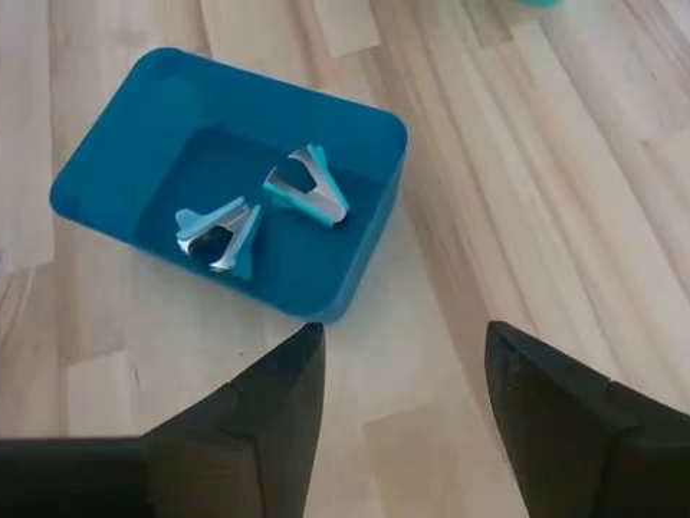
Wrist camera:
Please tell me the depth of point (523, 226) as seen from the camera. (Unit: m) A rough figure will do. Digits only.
0.30
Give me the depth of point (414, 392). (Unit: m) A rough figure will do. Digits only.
0.27
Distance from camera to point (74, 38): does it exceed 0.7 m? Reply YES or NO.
NO
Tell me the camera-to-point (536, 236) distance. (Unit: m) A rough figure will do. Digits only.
0.29
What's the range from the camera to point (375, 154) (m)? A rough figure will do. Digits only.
0.30
